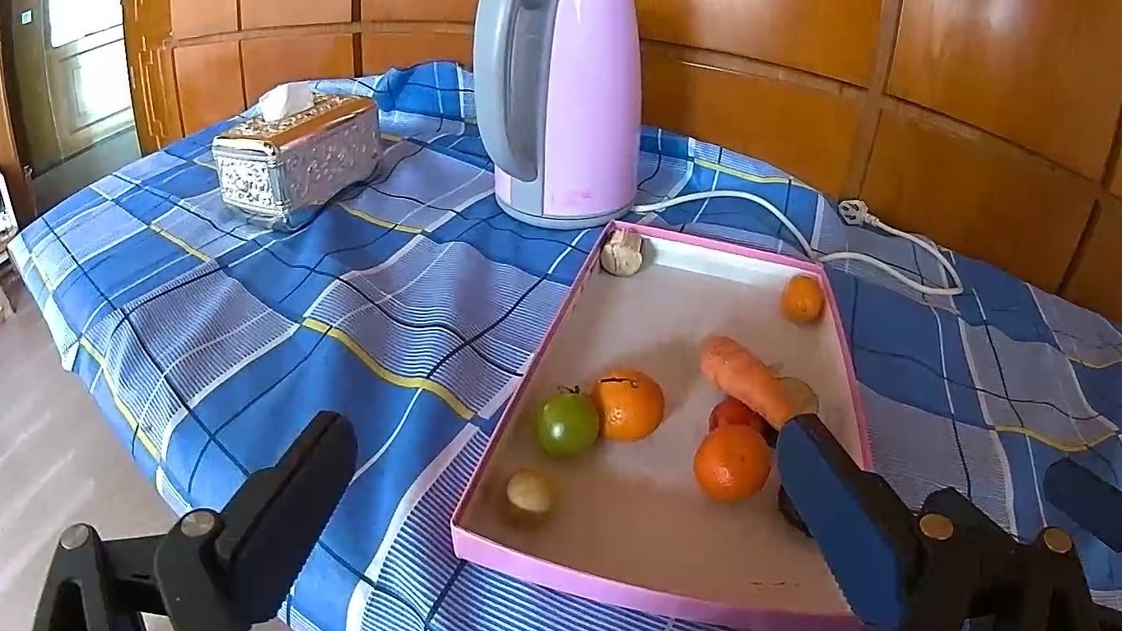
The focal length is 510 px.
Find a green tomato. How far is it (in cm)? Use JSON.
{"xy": [567, 422], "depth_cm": 23.7}
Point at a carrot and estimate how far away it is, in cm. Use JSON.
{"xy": [727, 363], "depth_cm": 27.1}
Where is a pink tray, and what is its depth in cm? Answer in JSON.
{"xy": [635, 534], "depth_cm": 21.0}
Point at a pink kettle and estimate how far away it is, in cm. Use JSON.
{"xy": [558, 92], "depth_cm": 40.0}
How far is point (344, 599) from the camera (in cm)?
17.4
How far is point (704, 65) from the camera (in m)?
0.558
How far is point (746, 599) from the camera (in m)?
0.179
